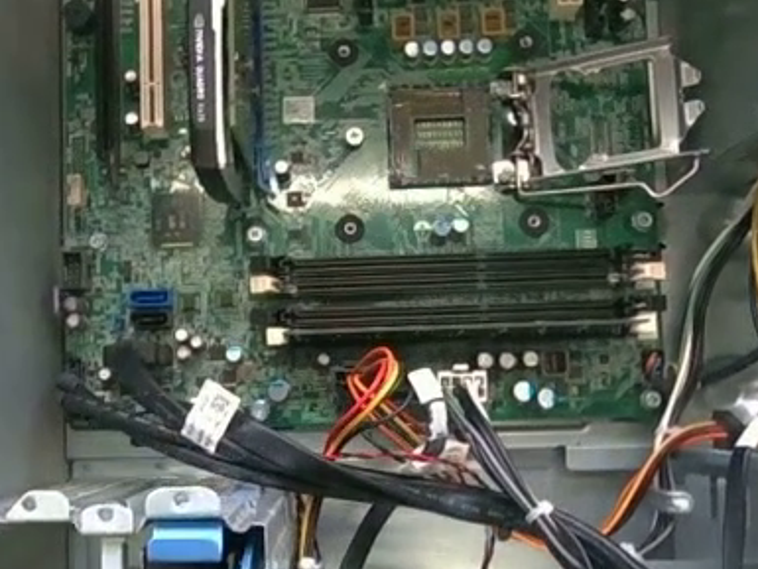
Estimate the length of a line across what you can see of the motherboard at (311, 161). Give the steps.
Physical size ≈ 23.8 cm
Endpoints: (65, 161), (658, 161)
Apparent size = 658 - 65 = 593 px
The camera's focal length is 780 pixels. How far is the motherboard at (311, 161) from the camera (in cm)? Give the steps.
Distance = focal length × physical size / apparent size = 780 × 23.8 / 593 = 31.3 cm
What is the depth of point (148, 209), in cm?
32.8
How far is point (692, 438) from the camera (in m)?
0.286
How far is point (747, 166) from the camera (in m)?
0.292
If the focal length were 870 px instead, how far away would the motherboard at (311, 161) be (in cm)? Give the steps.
Distance = focal length × physical size / apparent size = 870 × 23.8 / 593 = 34.9 cm
